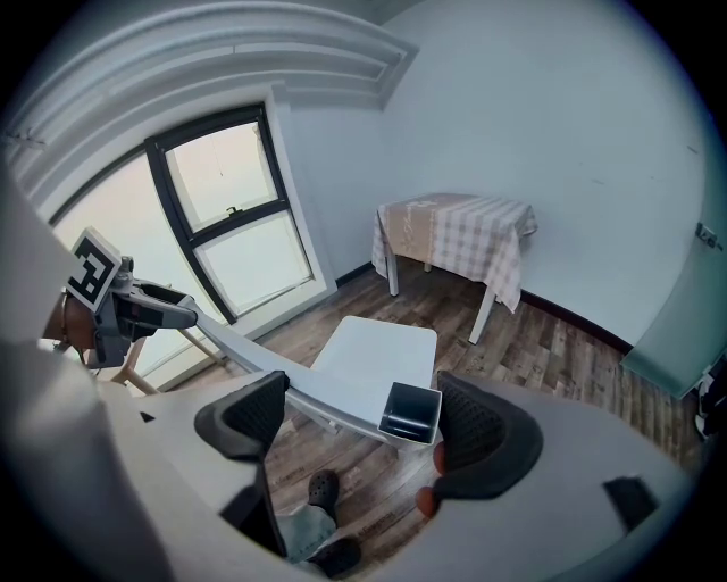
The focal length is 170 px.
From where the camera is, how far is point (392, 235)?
1.057 m

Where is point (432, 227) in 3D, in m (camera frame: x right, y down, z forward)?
(0.350, -0.310, 0.806)

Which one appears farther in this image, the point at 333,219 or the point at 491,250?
the point at 333,219

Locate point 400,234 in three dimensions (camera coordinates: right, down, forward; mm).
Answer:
(228, -331, 1002)

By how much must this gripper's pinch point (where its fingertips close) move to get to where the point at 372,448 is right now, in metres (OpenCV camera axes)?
(0.050, 0.674, 0.514)

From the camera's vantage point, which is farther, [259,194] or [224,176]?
[259,194]

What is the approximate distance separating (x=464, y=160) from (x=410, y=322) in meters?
1.236

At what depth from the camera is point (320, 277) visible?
62.45 inches

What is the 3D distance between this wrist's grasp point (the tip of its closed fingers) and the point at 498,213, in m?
0.904

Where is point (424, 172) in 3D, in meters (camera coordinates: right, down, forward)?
(0.515, -0.981, 1.233)

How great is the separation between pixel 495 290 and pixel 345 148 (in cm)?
148.0

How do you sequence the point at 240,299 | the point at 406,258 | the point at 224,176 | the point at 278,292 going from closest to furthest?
the point at 224,176 < the point at 240,299 < the point at 278,292 < the point at 406,258

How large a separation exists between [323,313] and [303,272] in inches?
22.16

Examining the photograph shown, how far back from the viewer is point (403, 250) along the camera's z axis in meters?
1.038

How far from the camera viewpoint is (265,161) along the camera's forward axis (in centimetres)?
110.8

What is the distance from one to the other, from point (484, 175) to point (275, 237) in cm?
173.2

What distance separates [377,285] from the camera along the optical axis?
162.2 cm

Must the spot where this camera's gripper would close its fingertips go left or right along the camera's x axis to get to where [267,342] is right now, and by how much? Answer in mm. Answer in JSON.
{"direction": "left", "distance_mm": 768}

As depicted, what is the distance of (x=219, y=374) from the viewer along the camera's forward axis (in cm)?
104.2

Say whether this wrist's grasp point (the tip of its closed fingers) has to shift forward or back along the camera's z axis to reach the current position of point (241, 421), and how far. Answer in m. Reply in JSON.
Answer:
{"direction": "back", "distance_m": 0.048}

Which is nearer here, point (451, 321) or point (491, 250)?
point (491, 250)

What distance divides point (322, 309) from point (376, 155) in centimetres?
151.9

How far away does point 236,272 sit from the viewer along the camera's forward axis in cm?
131.7

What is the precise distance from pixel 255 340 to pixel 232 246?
32.32 inches

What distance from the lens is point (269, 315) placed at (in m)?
1.404

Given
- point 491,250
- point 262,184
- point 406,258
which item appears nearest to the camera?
point 491,250

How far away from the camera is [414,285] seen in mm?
1525
